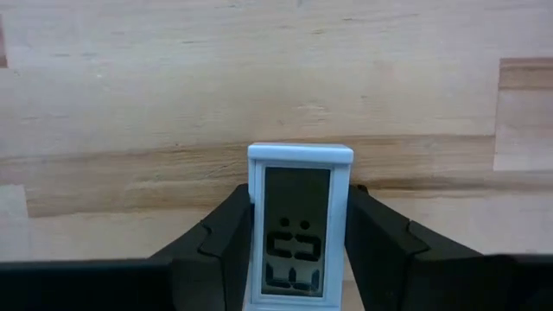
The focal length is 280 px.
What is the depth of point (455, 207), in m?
0.11
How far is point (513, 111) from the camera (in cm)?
10.5
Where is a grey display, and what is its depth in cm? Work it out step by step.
Pixel: (296, 186)
Opposite edges: (291, 294), (298, 168)
Size in the image = sqrt((298 - 291)^2 + (294 - 168)^2) = 126 px
Real size: about 4.3 cm
Distance from the camera = focal length * real size / size in the image = 280 * 4.3 / 126 = 9.6 cm
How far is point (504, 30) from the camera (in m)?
0.10
